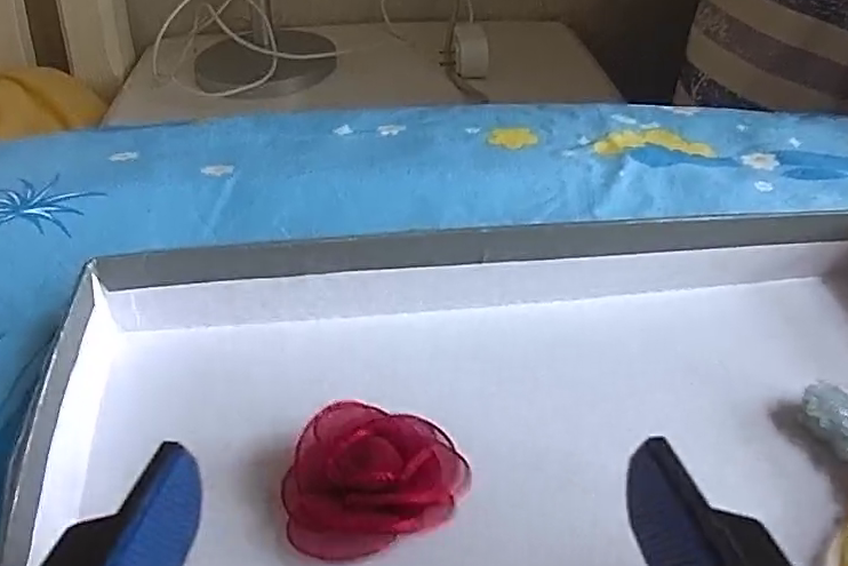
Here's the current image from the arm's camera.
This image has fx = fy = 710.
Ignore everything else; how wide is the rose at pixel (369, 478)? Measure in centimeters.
4.2 centimeters

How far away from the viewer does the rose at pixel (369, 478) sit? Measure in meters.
0.163 meters

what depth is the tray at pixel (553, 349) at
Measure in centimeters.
22.2 centimeters

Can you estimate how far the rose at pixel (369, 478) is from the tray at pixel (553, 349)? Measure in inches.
3.3 inches

